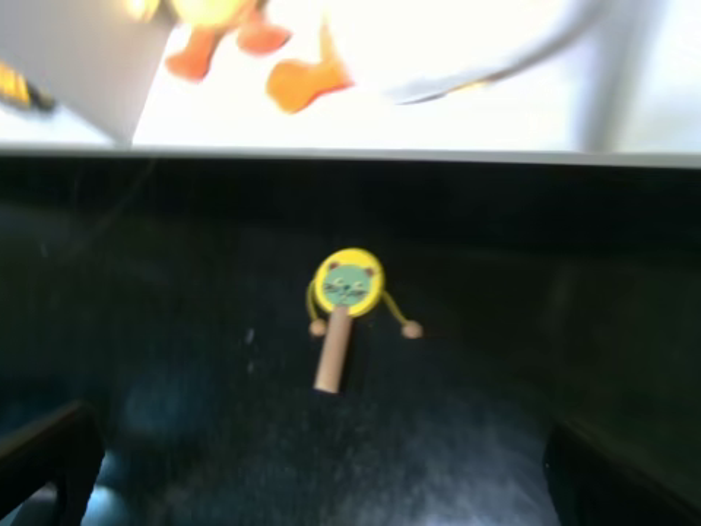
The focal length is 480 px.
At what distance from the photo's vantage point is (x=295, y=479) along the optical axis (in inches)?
13.08

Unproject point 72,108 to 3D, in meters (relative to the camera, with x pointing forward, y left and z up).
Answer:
(0.350, 0.210, 0.116)

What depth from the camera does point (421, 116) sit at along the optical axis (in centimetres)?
29.8

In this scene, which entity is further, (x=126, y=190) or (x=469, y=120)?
(x=126, y=190)

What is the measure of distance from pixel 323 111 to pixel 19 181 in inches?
17.05

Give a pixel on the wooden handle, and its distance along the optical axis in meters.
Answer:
(332, 361), 0.336 meters

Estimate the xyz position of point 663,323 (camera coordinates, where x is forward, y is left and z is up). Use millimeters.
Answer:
(286, -184, -36)

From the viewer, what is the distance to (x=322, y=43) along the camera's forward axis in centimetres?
30.5

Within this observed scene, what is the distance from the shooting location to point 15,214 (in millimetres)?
533

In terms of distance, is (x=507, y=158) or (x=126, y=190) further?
(x=126, y=190)

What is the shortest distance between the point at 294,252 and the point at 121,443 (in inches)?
8.69

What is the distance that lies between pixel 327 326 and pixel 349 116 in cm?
14.8

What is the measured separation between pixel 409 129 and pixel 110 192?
33.5 cm

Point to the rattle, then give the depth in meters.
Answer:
(343, 314), 0.344 meters

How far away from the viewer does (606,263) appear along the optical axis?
30.6 cm

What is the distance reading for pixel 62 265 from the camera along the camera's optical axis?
1.575ft

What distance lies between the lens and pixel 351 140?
310 millimetres

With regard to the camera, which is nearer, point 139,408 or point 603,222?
point 603,222

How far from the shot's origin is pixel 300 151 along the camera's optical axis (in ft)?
1.074
